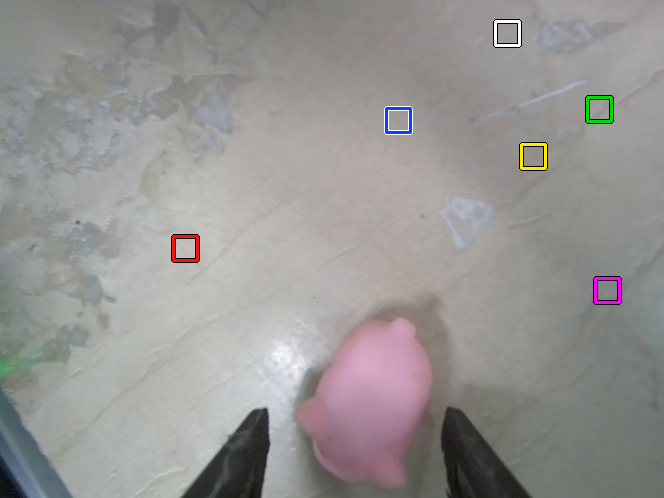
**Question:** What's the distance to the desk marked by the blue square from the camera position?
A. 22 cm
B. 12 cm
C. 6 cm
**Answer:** B.

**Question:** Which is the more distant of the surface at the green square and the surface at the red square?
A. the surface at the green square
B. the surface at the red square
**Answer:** B.

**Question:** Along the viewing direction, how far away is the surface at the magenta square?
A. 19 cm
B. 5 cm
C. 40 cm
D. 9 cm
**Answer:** D.

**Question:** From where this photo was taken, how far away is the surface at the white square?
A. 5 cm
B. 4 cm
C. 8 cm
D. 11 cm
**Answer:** D.

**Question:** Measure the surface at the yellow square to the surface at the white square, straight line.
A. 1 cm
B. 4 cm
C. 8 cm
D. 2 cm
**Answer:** B.

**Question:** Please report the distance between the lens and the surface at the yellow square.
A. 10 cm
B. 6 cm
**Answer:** A.

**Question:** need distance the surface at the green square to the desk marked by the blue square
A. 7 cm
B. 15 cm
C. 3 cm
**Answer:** A.

